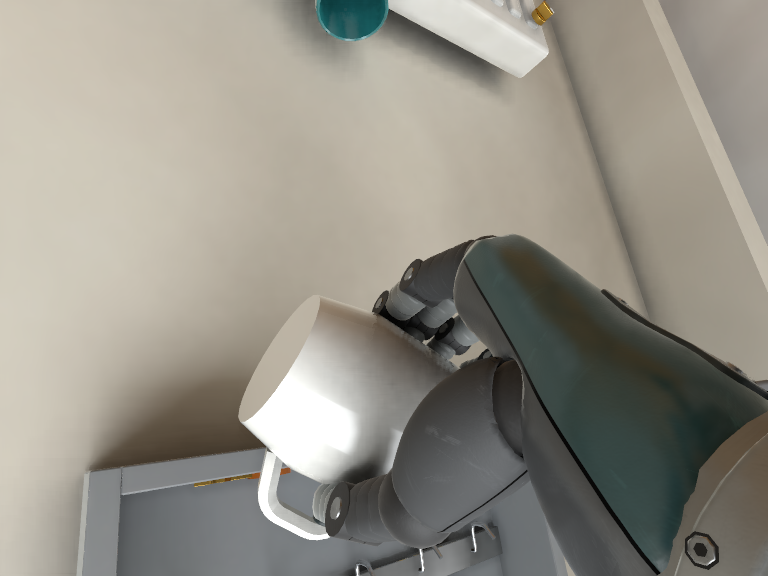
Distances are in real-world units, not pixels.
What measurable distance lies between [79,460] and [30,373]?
0.181ft

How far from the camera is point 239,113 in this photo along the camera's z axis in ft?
1.24

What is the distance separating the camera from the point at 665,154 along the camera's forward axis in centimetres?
68.8

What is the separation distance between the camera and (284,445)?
0.15m

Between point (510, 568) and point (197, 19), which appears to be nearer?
point (510, 568)

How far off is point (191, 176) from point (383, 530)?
0.30 metres

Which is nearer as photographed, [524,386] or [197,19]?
[524,386]

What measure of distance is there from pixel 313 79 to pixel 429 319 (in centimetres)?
34.3

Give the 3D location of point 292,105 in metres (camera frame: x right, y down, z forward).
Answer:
(-0.087, -0.174, 0.417)

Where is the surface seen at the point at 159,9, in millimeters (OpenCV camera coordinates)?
(-189, -235, 368)

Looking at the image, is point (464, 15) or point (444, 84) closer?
point (464, 15)

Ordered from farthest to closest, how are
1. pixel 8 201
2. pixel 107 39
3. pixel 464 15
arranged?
pixel 464 15
pixel 107 39
pixel 8 201

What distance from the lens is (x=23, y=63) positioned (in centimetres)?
29.3

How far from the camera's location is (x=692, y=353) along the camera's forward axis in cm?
7.9

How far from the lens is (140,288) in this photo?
288 millimetres

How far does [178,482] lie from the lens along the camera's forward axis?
204 millimetres

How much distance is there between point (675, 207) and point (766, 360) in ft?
0.81

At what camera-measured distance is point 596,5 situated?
2.639 ft

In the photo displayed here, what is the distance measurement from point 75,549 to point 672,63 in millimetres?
932

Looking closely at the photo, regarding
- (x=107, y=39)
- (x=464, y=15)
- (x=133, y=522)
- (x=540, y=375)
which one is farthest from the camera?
(x=464, y=15)

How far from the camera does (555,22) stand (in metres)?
0.88

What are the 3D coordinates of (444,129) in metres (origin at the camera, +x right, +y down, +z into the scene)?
(0.076, -0.198, 0.546)

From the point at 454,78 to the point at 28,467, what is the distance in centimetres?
60.4
